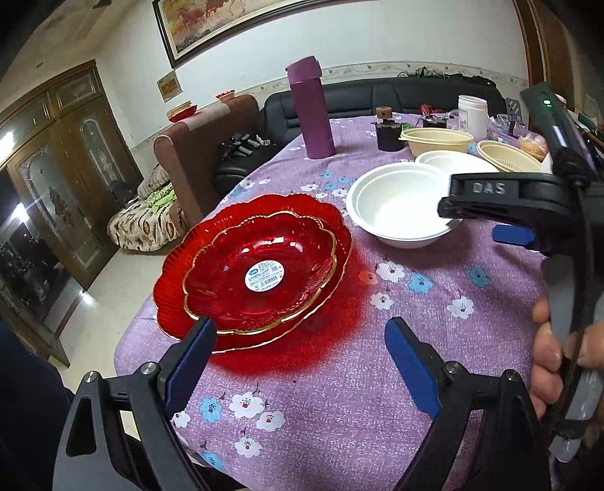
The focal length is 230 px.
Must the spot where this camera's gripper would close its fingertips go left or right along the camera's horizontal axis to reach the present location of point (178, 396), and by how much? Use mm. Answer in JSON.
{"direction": "left", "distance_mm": 44}

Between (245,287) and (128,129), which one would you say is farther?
(128,129)

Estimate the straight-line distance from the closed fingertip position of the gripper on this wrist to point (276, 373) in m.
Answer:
0.07

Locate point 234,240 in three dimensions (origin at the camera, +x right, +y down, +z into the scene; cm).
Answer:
(-8.2, -1.6, 27.7)

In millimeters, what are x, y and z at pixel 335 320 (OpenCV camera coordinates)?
(29, 56, 189)

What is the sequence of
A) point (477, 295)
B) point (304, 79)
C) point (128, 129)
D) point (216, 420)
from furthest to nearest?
point (128, 129)
point (304, 79)
point (477, 295)
point (216, 420)

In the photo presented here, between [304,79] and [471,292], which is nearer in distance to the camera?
[471,292]

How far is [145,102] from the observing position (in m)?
1.81

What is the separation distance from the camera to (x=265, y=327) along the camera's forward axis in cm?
16.0

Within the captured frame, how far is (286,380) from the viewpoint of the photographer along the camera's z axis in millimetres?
155

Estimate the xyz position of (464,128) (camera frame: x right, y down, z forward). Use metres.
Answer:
(0.420, -0.323, 0.423)

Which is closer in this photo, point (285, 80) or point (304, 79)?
point (304, 79)

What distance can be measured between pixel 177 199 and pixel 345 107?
4.330 feet

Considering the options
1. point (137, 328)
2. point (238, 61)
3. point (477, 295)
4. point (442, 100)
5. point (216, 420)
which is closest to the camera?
point (216, 420)

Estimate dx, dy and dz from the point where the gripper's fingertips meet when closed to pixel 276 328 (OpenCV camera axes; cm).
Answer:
(-1.6, 1.5, 2.0)

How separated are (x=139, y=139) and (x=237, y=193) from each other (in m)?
3.07

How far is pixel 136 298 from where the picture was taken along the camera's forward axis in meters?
1.50

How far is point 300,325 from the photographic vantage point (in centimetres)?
19.2

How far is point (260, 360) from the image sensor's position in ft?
0.56

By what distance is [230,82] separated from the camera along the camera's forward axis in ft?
5.13

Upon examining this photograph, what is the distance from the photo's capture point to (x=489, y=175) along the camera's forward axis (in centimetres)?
9.6

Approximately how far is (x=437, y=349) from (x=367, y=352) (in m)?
0.06

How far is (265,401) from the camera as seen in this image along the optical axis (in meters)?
0.14

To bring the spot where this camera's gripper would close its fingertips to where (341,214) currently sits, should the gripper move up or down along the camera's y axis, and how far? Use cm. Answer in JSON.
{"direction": "up", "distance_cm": 7.3}

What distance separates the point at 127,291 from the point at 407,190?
215.4cm

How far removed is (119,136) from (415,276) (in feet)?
11.71

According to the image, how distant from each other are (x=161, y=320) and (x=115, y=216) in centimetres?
265.4
